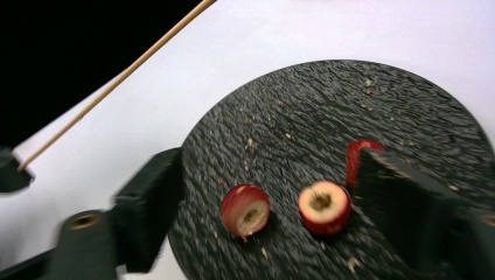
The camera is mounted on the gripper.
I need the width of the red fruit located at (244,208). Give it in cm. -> Around 3.0 centimeters across.
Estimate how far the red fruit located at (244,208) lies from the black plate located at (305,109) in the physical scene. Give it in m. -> Close to 0.107 meters.
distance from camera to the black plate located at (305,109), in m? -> Somewhere near 0.216 meters.
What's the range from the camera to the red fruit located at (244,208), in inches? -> Depth: 5.9 inches.
